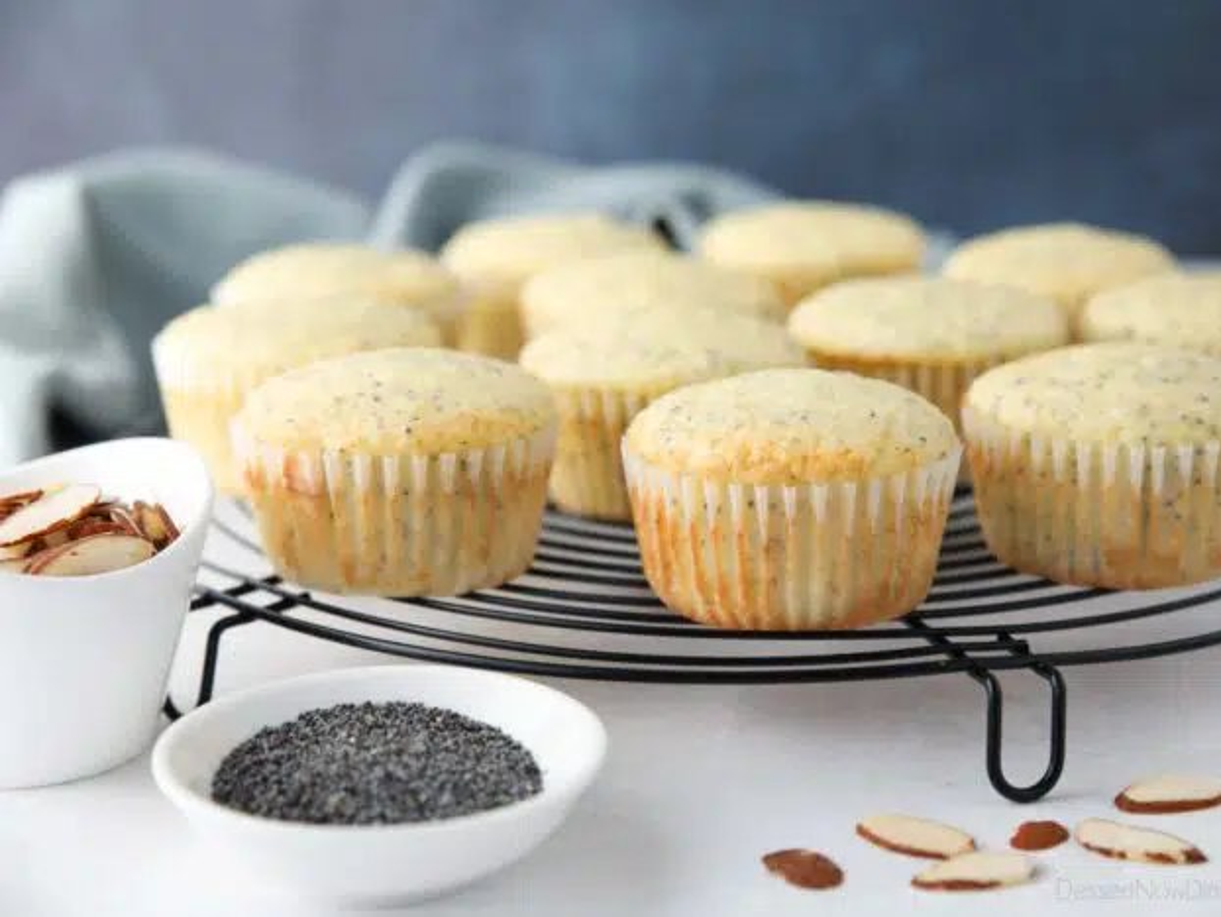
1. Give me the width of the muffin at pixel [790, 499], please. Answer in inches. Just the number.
2.7
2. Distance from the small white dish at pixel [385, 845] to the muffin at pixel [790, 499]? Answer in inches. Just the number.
5.0
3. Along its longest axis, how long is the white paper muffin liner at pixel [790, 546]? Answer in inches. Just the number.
2.5
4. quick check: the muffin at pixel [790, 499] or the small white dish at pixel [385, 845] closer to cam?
small white dish
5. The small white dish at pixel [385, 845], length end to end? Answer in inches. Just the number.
3.1
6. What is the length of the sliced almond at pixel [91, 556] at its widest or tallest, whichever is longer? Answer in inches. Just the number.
1.0
